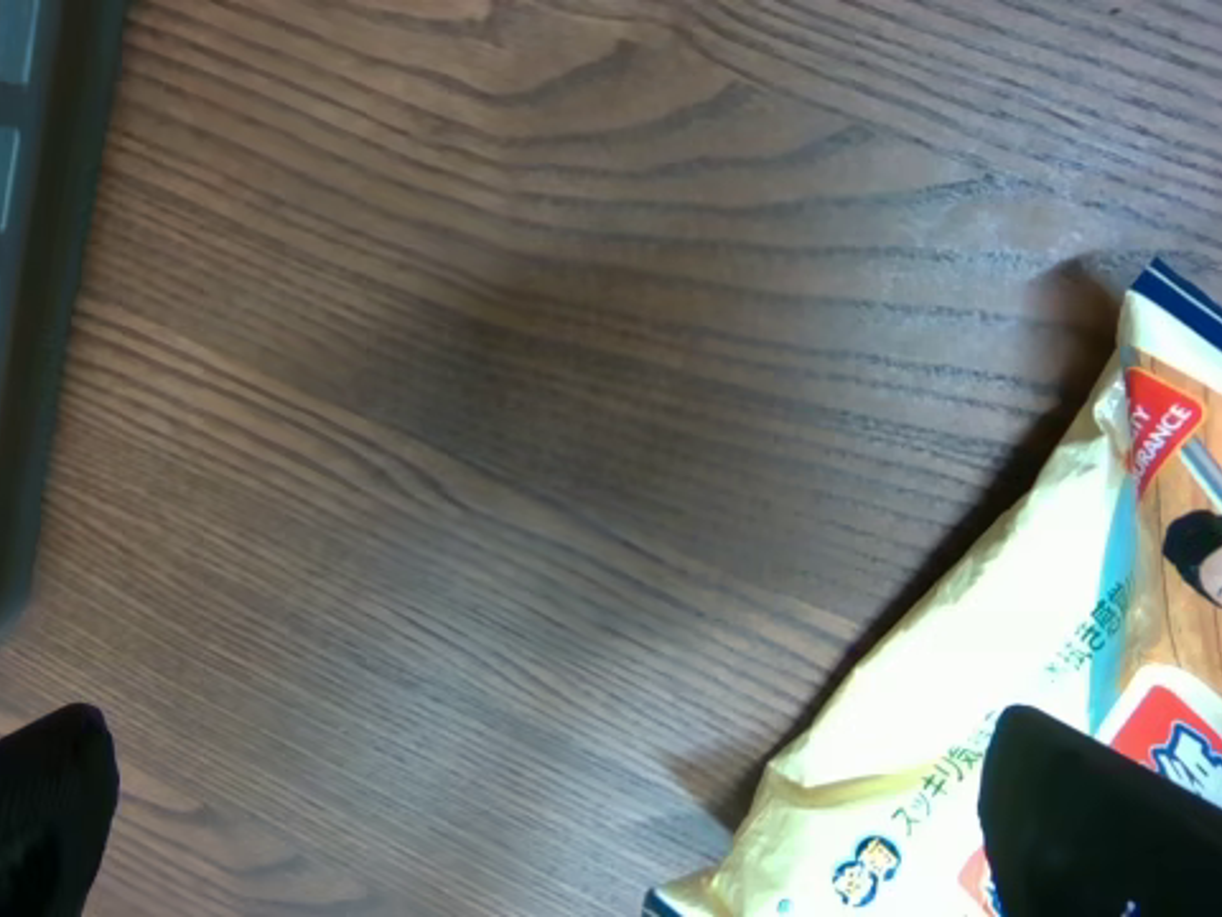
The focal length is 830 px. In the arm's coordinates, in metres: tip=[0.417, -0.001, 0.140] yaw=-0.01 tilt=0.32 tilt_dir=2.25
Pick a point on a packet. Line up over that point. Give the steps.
Packet: pixel (1136, 610)
Spot straight below the gripper: (637, 473)
Gap right in the picture ~ 0.122 m
Gap up in the picture ~ -0.022 m
Picture right, in the arm's axes = (cos(yaw), sin(yaw)) = (cos(-0.01), sin(-0.01)) = (1.000, -0.010)
Picture up, in the arm's axes = (-sin(yaw), cos(yaw)) = (0.010, 1.000)
Move = gap right * picture right + gap up * picture up = 0.122 * (1.000, -0.010) + (-0.022) * (0.010, 1.000) = (0.122, -0.023) m
Target = tip + move = (0.417, -0.001) + (0.122, -0.023) = (0.539, -0.024) m
Length of the move = sqrt(0.122**2 + (-0.023)**2) = 0.124 m
Lined up already (within 0.02 m)? 0.124 >= 0.02, so no
